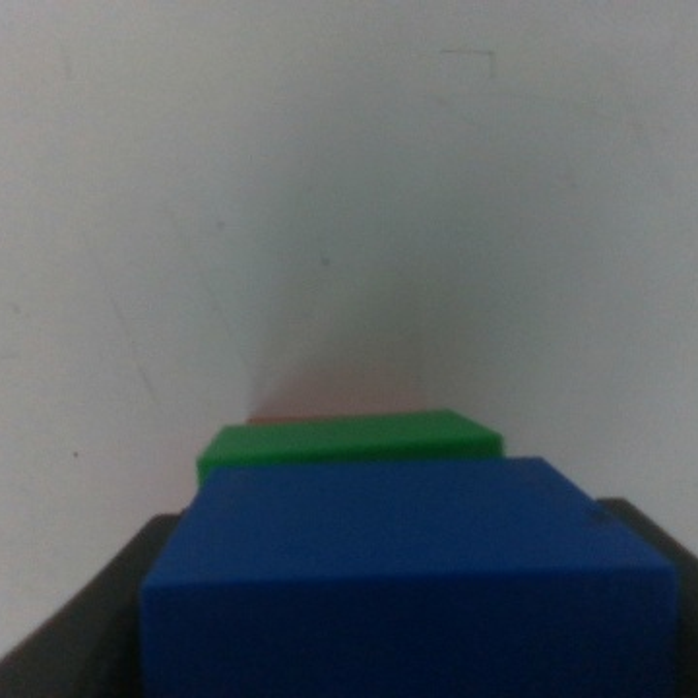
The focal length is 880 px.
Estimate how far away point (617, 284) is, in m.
0.249
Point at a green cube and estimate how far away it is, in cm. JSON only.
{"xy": [349, 444], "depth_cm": 21.5}
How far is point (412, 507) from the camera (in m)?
0.139
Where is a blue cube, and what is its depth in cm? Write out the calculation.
Location: (404, 580)
Edges: (146, 578), (675, 576)
Apparent size = √((675 − 146)² + (578 − 576)²) = 529 px
True size ≈ 5.7 cm
Depth = focal length × true size / apparent size = 880 × 5.7 / 529 = 9.5 cm
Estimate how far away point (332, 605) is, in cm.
10.1
